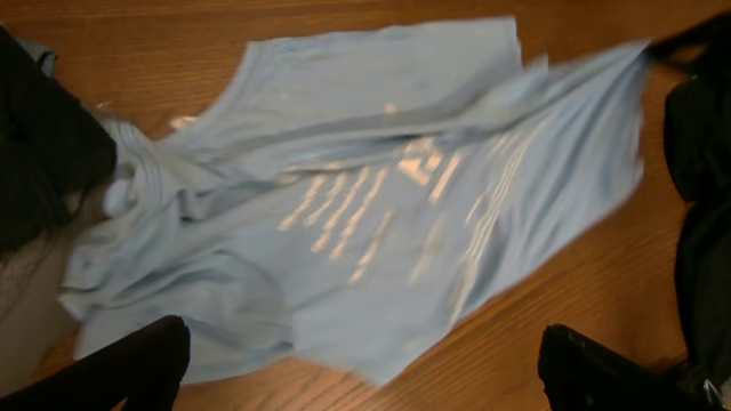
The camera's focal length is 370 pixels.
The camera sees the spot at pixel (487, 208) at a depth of 0.458 meters.
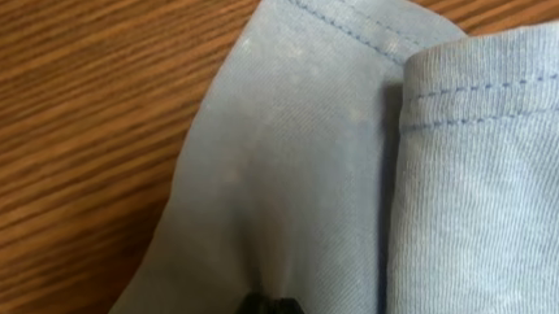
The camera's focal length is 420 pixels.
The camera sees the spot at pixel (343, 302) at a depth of 0.098 meters.
